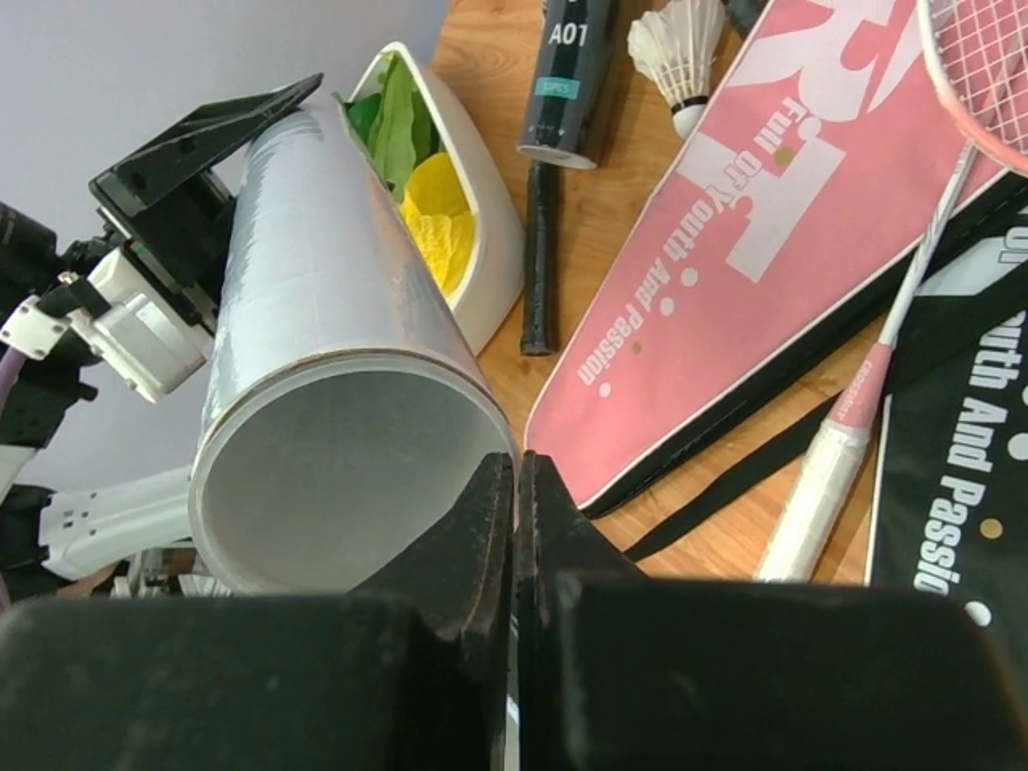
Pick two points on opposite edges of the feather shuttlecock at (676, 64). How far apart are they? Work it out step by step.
Physical span ~ 5.6 cm
Endpoints: (629, 55), (710, 71)
Span in the image = sqrt((710 - 629)**2 + (71 - 55)**2) = 83 px
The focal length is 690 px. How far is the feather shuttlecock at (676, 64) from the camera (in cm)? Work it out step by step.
Depth = focal length * physical span / span in the image = 690 * 5.6 / 83 = 46.6 cm
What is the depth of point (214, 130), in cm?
33.5
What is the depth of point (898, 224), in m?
0.347
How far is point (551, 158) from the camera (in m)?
0.552
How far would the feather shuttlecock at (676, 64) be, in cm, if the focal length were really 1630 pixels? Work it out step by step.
Depth = focal length * physical span / span in the image = 1630 * 5.6 / 83 = 110.0 cm
